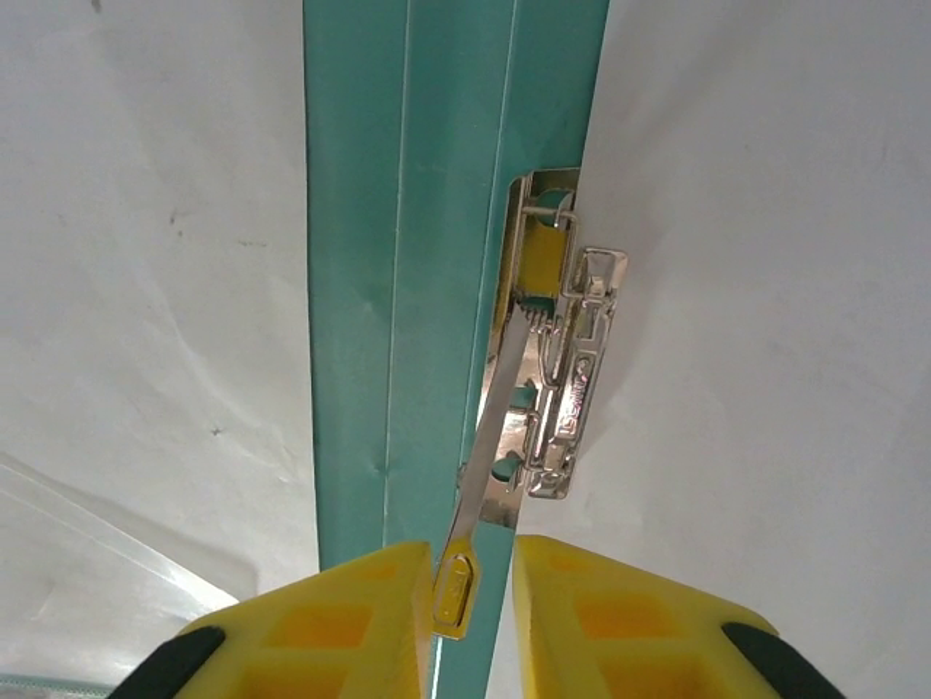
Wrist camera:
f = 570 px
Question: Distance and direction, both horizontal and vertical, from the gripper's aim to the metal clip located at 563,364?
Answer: I'd say 0.9 inches right and 0.4 inches up.

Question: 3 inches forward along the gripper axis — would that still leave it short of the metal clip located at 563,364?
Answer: No.

